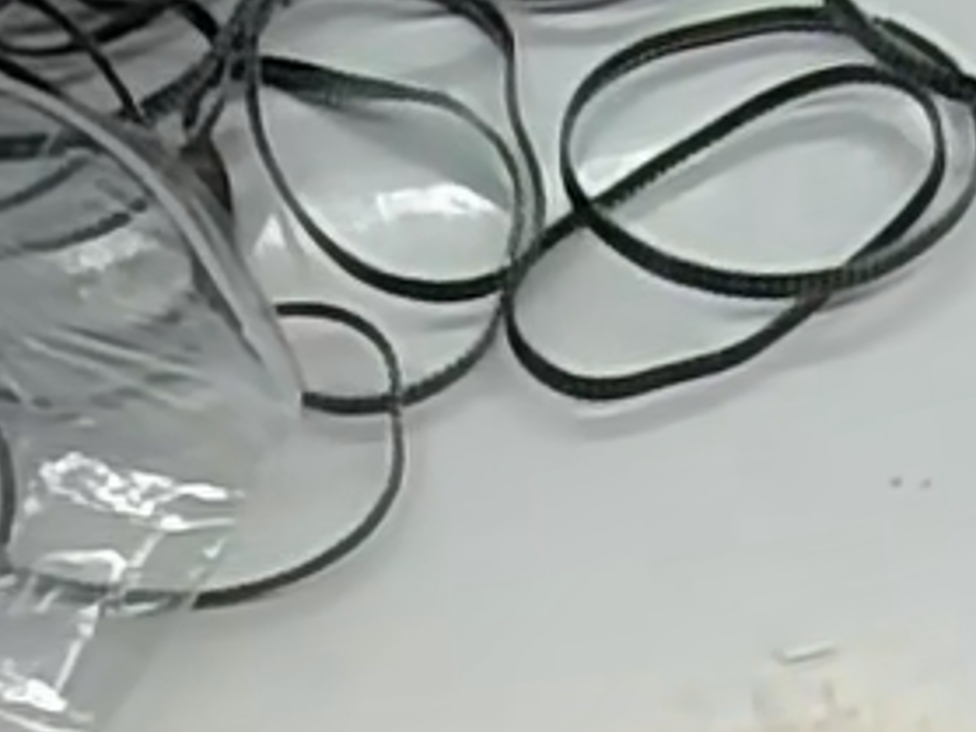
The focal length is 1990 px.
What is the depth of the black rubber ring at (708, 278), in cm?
29.5
